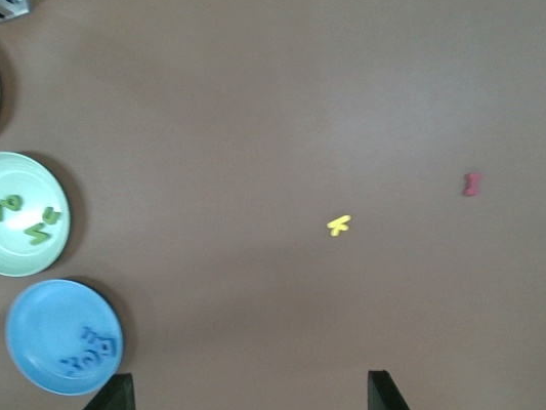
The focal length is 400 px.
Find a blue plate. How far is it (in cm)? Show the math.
Pixel: (64, 331)
Edge pixels: (6, 337), (122, 337)
Span in the image = 122 − 6 = 116 px
Physical span ≈ 19.8 cm
Distance = focal length × physical span ÷ span in the image = 400 × 19.8 ÷ 116 = 68.3 cm
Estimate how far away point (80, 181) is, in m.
0.631
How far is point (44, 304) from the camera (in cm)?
65.7
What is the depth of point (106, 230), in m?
0.637
